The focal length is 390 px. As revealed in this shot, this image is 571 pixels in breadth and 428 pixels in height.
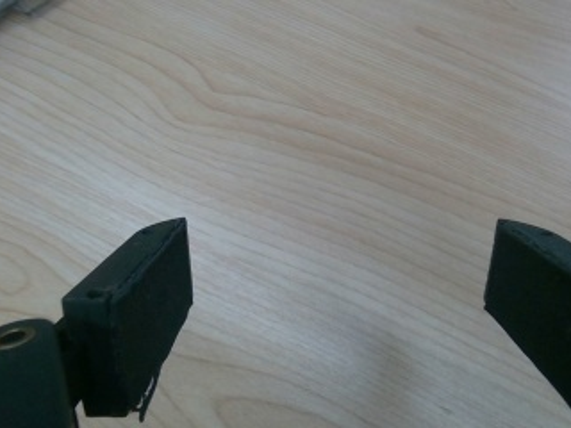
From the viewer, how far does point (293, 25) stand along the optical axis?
0.741ft

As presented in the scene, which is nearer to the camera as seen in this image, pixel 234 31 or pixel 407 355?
pixel 407 355

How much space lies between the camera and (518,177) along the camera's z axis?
175mm

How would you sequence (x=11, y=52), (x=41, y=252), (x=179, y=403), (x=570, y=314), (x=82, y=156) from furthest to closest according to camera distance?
(x=11, y=52) > (x=82, y=156) > (x=41, y=252) > (x=179, y=403) > (x=570, y=314)

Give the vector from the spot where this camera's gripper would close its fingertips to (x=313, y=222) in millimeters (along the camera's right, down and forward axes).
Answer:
(-3, -5, 49)

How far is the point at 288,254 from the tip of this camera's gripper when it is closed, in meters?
0.04

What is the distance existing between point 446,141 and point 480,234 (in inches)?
1.99

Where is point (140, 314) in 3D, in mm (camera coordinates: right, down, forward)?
(-27, 19, 73)

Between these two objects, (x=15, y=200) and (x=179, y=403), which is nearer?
(x=179, y=403)

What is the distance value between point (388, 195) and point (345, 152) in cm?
2.9

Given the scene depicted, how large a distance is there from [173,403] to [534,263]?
0.11 m

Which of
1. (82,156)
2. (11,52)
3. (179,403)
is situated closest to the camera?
(179,403)

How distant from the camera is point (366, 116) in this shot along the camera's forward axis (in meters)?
0.19

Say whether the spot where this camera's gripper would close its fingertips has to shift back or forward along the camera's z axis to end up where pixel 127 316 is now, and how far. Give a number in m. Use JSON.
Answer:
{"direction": "back", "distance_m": 0.043}

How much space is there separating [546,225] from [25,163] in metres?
0.23

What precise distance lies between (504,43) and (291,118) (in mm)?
144

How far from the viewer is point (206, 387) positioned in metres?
0.13

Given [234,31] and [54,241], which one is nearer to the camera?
[54,241]

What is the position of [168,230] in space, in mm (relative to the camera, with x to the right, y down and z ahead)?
(-27, 4, 91)

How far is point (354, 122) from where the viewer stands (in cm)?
18.9

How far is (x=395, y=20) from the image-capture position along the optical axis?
232mm

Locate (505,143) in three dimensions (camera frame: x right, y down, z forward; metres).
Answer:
(0.109, -0.035, 0.185)

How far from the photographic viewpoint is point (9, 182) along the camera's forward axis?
0.549 ft

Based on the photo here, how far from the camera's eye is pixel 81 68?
7.99 inches

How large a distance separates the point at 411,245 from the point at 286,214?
53 mm

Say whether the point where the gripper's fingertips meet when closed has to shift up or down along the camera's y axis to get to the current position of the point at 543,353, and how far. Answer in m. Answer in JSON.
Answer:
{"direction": "down", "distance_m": 0.020}

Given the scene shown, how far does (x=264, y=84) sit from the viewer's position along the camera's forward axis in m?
0.20
